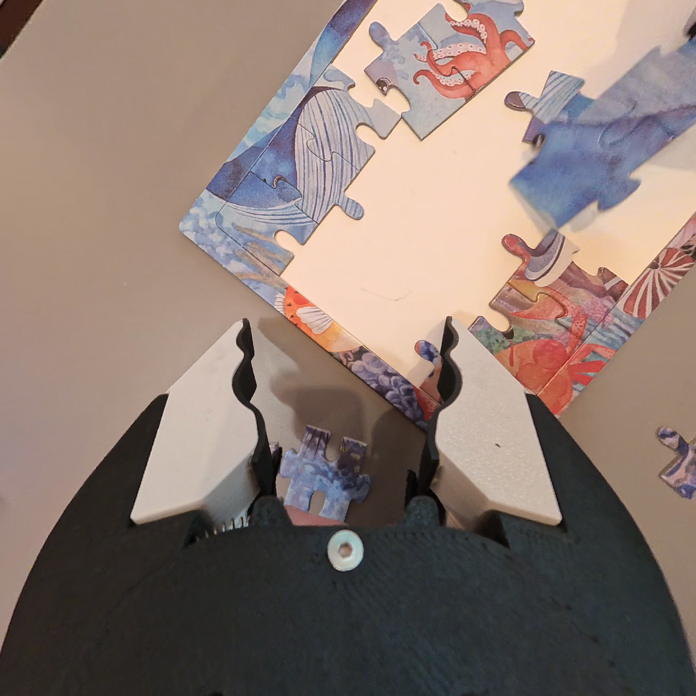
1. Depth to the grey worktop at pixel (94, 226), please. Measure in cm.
16.3 centimeters.
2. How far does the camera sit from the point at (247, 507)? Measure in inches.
2.9 inches.
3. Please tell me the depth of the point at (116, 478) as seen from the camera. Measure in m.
0.064 meters.
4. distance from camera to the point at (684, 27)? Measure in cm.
13.7 centimeters.
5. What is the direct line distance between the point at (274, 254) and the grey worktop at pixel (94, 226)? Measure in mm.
104 millimeters.
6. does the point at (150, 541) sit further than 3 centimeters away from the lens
Yes.
